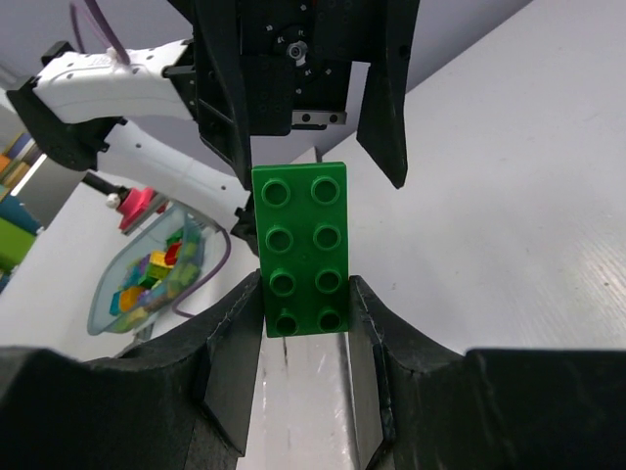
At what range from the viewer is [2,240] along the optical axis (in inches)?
77.15

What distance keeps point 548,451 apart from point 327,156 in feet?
2.571

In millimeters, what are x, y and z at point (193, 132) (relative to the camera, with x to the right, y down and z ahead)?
(-253, -199, 760)

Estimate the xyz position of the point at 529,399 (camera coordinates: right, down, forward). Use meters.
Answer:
(0.017, 0.014, 0.031)

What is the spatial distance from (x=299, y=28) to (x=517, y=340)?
12.67 inches

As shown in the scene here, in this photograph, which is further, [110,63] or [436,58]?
[436,58]

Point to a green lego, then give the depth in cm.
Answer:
(300, 250), 13.2 cm

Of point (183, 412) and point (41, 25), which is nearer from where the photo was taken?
point (183, 412)

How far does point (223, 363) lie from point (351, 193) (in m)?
0.589

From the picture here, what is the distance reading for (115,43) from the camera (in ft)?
1.176

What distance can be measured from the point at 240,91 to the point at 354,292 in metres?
0.130

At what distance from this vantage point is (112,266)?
1.052m

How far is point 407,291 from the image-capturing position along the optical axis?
470 mm

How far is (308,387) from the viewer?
1.596 ft

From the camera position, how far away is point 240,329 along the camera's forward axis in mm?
102

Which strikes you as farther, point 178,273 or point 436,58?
point 178,273

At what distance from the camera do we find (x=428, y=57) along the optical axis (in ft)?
2.379

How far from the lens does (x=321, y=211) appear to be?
128mm
